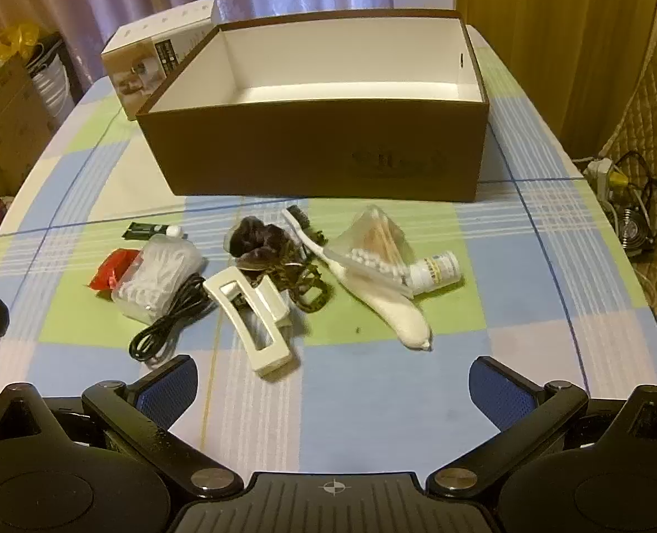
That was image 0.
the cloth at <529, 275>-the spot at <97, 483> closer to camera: the spot at <97, 483>
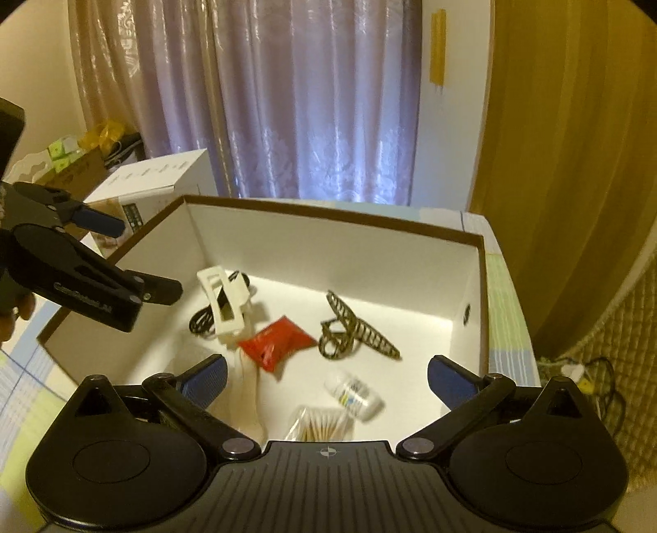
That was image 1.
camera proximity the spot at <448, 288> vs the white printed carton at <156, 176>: the spot at <448, 288>
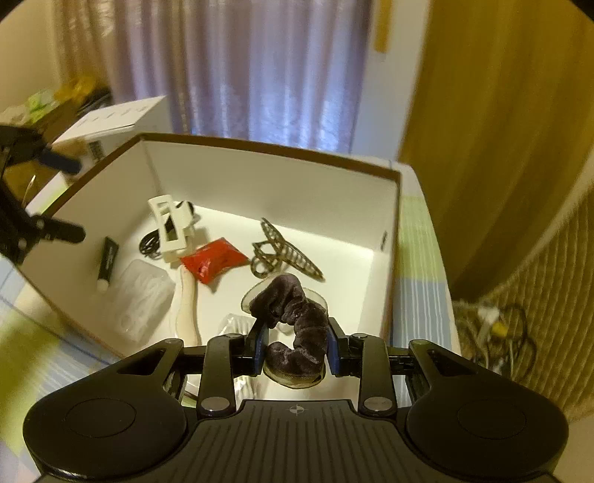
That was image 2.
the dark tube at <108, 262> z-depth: 11.6 inches
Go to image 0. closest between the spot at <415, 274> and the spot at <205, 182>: the spot at <415, 274>
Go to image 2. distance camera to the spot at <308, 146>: 54.2 inches
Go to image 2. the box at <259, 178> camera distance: 12.3 inches
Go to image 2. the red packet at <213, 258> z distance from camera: 11.5 inches
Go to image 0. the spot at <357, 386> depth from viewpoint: 11.8 inches
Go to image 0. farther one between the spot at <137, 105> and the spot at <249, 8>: the spot at <249, 8>
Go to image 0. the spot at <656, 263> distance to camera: 25.9 inches
